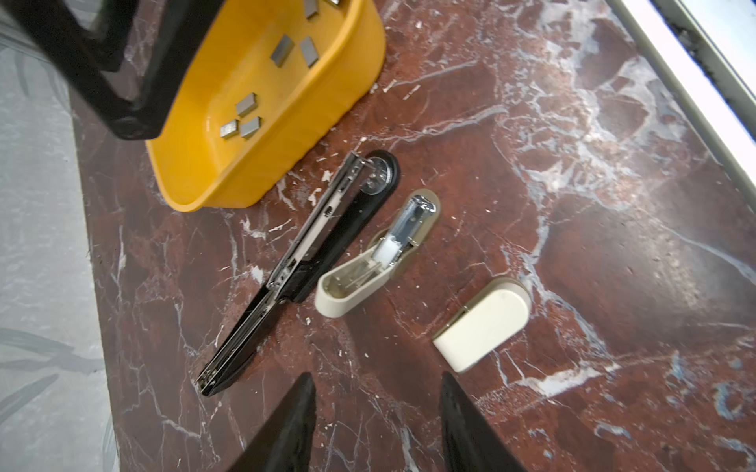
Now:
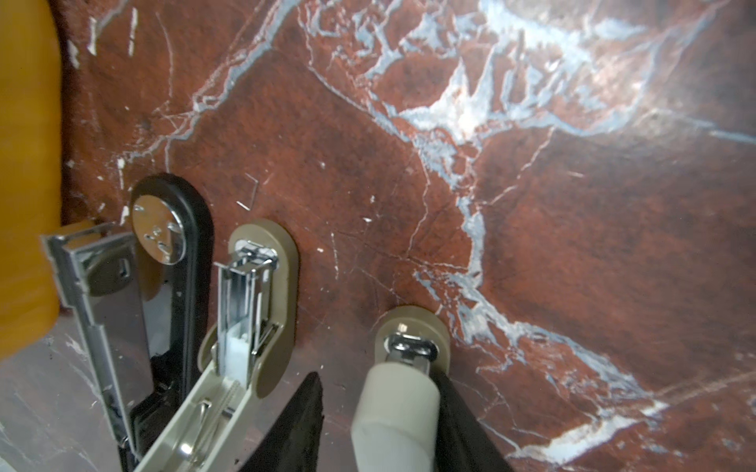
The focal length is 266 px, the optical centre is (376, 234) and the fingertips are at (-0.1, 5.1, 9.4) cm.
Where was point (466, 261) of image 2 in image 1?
[532, 248]
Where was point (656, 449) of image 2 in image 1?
[608, 397]
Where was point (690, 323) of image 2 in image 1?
[640, 317]
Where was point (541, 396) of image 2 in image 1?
[549, 342]
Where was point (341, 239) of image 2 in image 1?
[468, 216]
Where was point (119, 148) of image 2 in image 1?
[368, 132]
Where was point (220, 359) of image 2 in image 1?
[378, 247]
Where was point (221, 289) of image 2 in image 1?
[404, 211]
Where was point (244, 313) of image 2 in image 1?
[399, 232]
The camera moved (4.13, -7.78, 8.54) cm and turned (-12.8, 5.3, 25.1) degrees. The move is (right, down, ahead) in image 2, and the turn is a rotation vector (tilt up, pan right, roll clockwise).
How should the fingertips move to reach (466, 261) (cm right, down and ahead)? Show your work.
In image 1: (532, 248)
Lens distortion: small
Without the rotation = (532, 248) rotated by (12.8, -5.3, -25.1) degrees = (485, 128)
Parallax in y = 128 - 261 = -133 px
Pixels from centre = 128 - 234 = -106 px
Depth = (focal length × move down - pixels from centre × move ahead) / parallax = (266 × (-7.78) - (-106) × 8.54) / (-133) = (-2069.48 - (-905.24)) / (-133) = -1164.24 / (-133) = 8.8 cm
Right of the camera = (x - centre x) × depth / focal length = (466 - 376) × 8.8 / 266 = 3.0 cm
Down from the camera = (y - centre y) × depth / focal length = (261 - 234) × 8.8 / 266 = 0.9 cm
Offset = (right, down, depth) - fingertips = (3.0, 0.9, 8.8) - (-0.1, 5.1, 9.4) = (3.1, -4.2, -0.6) cm
Between the fingers? no
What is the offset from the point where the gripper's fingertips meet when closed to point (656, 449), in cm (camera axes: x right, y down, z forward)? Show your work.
In image 1: (608, 397)
Lens distortion: small
Without the rotation = (608, 397) rotated by (12.8, -5.3, -25.1) degrees = (584, 227)
Parallax in y = 227 - 449 = -222 px
Pixels from centre = 227 - 234 = -7 px
Depth = (focal length × move down - pixels from centre × move ahead) / parallax = (266 × (-7.78) - (-7) × 8.54) / (-222) = (-2069.48 - (-59.78)) / (-222) = -2009.7 / (-222) = 9.1 cm
Right of the camera ≈ 9.7 cm
Down from the camera ≈ 6.9 cm
Offset = (right, down, depth) - fingertips = (9.7, 6.9, 9.1) - (-0.1, 5.1, 9.4) = (9.8, 1.8, -0.3) cm
Between the fingers? no
